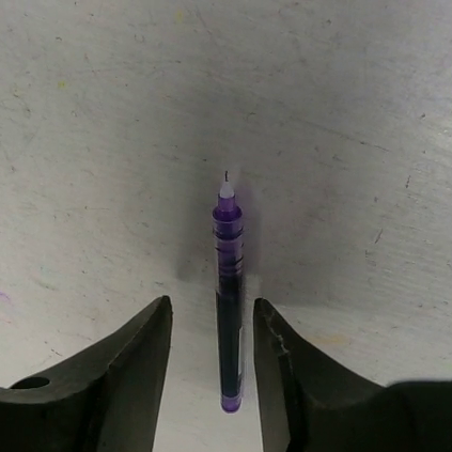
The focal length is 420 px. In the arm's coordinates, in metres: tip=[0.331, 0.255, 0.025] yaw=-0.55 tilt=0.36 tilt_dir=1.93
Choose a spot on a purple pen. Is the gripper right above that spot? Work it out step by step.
Purple pen: at (227, 216)
Spot straight below the gripper: (212, 306)
Error right in the picture ~ 0.005 m
Error up in the picture ~ 0.038 m
Picture right, in the arm's axes = (cos(yaw), sin(yaw)) = (cos(-0.55), sin(-0.55)) = (0.853, -0.523)
Picture up, in the arm's axes = (-sin(yaw), cos(yaw)) = (0.523, 0.853)
Move = error right * picture right + error up * picture up = 0.005 * (0.853, -0.523) + 0.038 * (0.523, 0.853) = (0.024, 0.030) m
Target = tip + move = (0.331, 0.255) + (0.024, 0.030) = (0.355, 0.285) m
Length of the move = sqrt(0.024**2 + 0.030**2) = 0.038 m
Lined up (within 0.02 m)? 0.038 >= 0.02, so no
